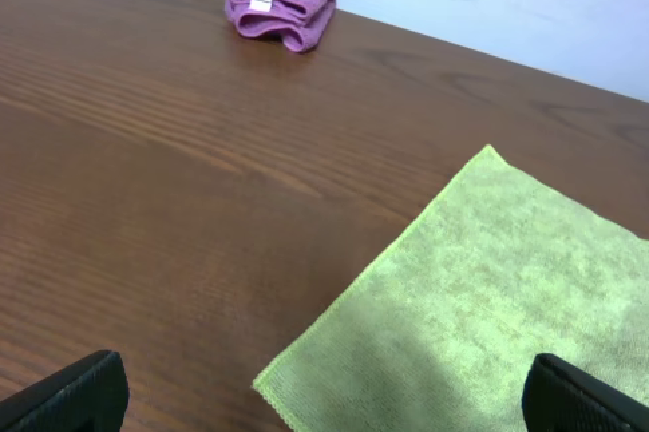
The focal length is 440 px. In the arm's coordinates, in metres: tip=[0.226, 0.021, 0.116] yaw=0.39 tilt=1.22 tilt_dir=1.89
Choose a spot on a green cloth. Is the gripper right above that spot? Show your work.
Green cloth: pixel (513, 278)
Where the gripper would land: below the image
Offset right in the image ≈ 0.162 m
Offset up in the image ≈ 0.138 m
Image right, in the arm's axes = (cos(yaw), sin(yaw)) = (cos(0.39), sin(0.39)) = (0.925, 0.380)
Image up, in the arm's axes = (-sin(yaw), cos(yaw)) = (-0.380, 0.925)
Move = offset right × image right + offset up × image up = 0.162 × (0.925, 0.380) + 0.138 × (-0.380, 0.925) = (0.097, 0.189) m
Target = tip + move = (0.226, 0.021) + (0.097, 0.189) = (0.323, 0.210) m
Distance to move = √(0.097² + 0.189²) = 0.212 m
Lined up (within 0.02 m)? 0.212 ≥ 0.02, so no
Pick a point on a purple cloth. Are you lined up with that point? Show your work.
Purple cloth: pixel (296, 20)
Where the gripper would land: below the image
Offset right in the image ≈ -0.008 m
Offset up in the image ≈ 0.401 m
Image right, in the arm's axes = (cos(yaw), sin(yaw)) = (cos(0.39), sin(0.39)) = (0.925, 0.380)
Image up, in the arm's axes = (-sin(yaw), cos(yaw)) = (-0.380, 0.925)
Move = offset right × image right + offset up × image up = -0.008 × (0.925, 0.380) + 0.401 × (-0.380, 0.925) = (-0.160, 0.368) m
Target = tip + move = (0.226, 0.021) + (-0.160, 0.368) = (0.066, 0.389) m
Distance to move = √((-0.160)² + 0.368²) = 0.401 m
Lined up (within 0.02 m)? 0.401 ≥ 0.02, so no
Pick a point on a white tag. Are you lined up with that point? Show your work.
White tag: pixel (260, 0)
Where the gripper would land: below the image
Offset right in the image ≈ -0.046 m
Offset up in the image ≈ 0.411 m
Image right, in the arm's axes = (cos(yaw), sin(yaw)) = (cos(0.39), sin(0.39)) = (0.925, 0.380)
Image up, in the arm's axes = (-sin(yaw), cos(yaw)) = (-0.380, 0.925)
Move = offset right × image right + offset up × image up = -0.046 × (0.925, 0.380) + 0.411 × (-0.380, 0.925) = (-0.199, 0.363) m
Target = tip + move = (0.226, 0.021) + (-0.199, 0.363) = (0.027, 0.384) m
Distance to move = √((-0.199)² + 0.363²) = 0.414 m
Lined up (within 0.02 m)? 0.414 ≥ 0.02, so no
